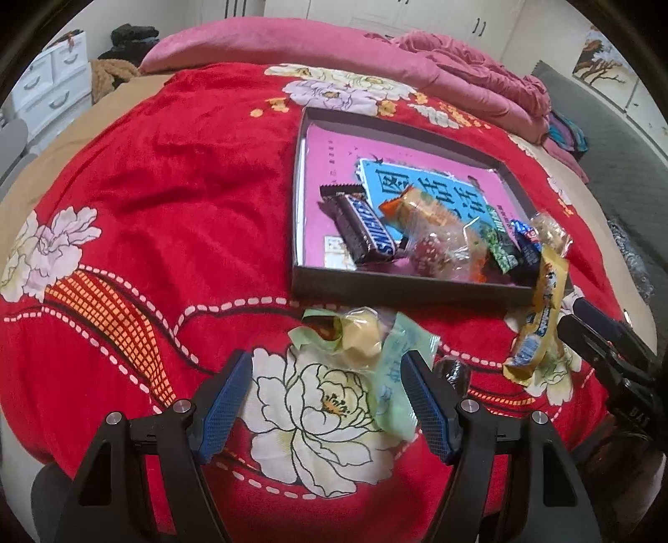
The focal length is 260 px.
Question: Between point x=311, y=398 and point x=150, y=206, which is nearer the lens?
Answer: point x=311, y=398

Question: In this picture, how far from the camera is point x=263, y=282?
Answer: ~155 mm

Question: How far off is point x=172, y=388 from whoever took this picture?
Answer: ~112 mm

Question: What's the camera depth reading for point x=329, y=365?
Answer: ~142 mm

Question: Please report the distance between the lens and point x=375, y=191.
Answer: ~229 mm

